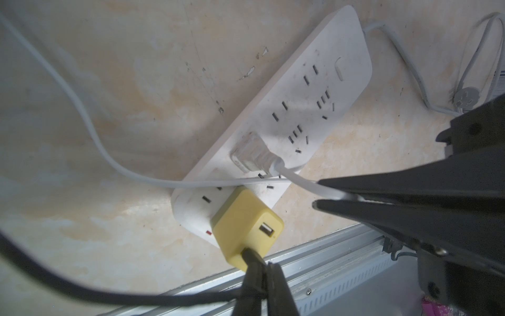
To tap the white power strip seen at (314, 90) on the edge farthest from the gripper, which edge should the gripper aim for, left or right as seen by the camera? right
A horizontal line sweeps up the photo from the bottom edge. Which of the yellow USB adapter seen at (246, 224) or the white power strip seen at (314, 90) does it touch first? the yellow USB adapter
